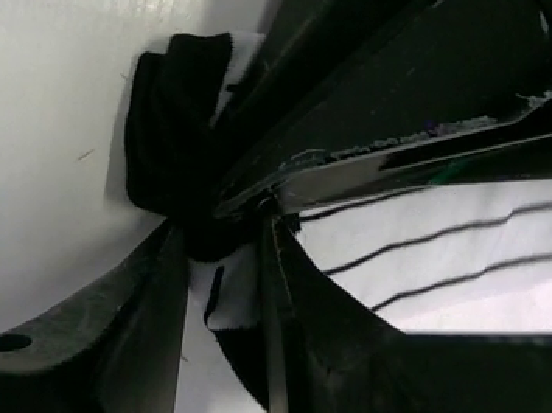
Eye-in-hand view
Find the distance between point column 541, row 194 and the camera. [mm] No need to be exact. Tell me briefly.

Maybe 192 mm.

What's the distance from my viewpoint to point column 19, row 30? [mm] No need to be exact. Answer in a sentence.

I'd say 124 mm.

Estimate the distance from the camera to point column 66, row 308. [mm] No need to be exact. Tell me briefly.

Looks like 91 mm.

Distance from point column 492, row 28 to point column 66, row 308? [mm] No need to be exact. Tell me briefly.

approx 72 mm

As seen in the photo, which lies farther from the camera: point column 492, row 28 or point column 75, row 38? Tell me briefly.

point column 75, row 38

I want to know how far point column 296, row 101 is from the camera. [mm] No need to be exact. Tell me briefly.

Approximately 126 mm.

